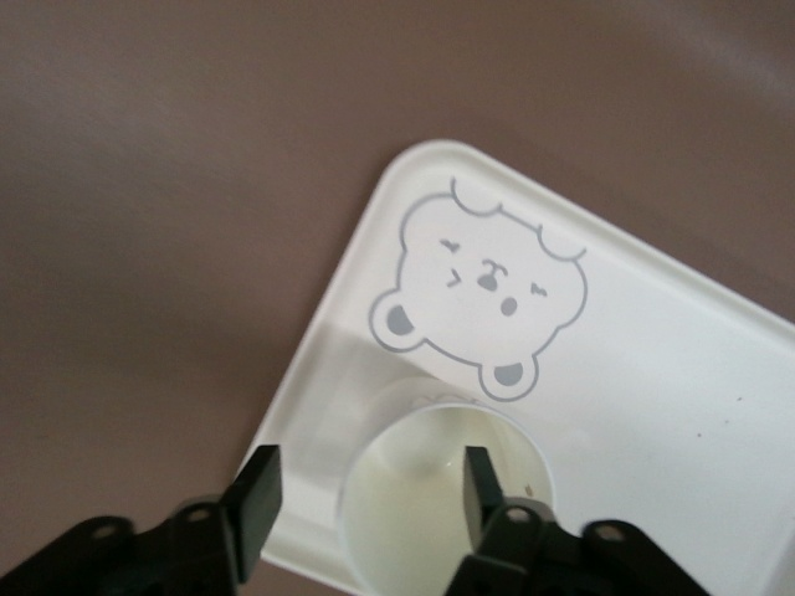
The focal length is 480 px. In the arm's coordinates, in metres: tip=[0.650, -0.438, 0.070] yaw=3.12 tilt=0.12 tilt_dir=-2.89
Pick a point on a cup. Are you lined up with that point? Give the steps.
Cup: at (422, 509)
Going straight down, the gripper lands at: (364, 424)
Error right in the image ≈ 0.012 m
Error up in the image ≈ 0.013 m (as if seen from straight overhead; perspective puts the point's pixel below the landing spot)
Image right, in the arm's axes = (cos(yaw), sin(yaw)) = (cos(3.12), sin(3.12)) = (-1.000, 0.022)
Image up, in the arm's axes = (-sin(yaw), cos(yaw)) = (-0.022, -1.000)
Move = error right · image right + error up · image up = 0.012 · (-1.000, 0.022) + 0.013 · (-0.022, -1.000) = (-0.012, -0.013) m
Target = tip + move = (0.650, -0.438) + (-0.012, -0.013) = (0.638, -0.451) m
Distance to move = √((-0.012)² + (-0.013)²) = 0.018 m
Lined up (within 0.02 m)? 0.018 < 0.02, so yes
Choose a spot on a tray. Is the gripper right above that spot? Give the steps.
Tray: at (671, 373)
Going straight down, the gripper lands at: (364, 424)
Error right in the image ≈ 0.167 m
Error up in the image ≈ 0.016 m
Image right, in the arm's axes = (cos(yaw), sin(yaw)) = (cos(3.12), sin(3.12)) = (-1.000, 0.022)
Image up, in the arm's axes = (-sin(yaw), cos(yaw)) = (-0.022, -1.000)
Move = error right · image right + error up · image up = 0.167 · (-1.000, 0.022) + 0.016 · (-0.022, -1.000) = (-0.167, -0.012) m
Target = tip + move = (0.650, -0.438) + (-0.167, -0.012) = (0.483, -0.450) m
Distance to move = √((-0.167)² + (-0.012)²) = 0.167 m
Lined up (within 0.02 m)? 0.167 ≥ 0.02, so no
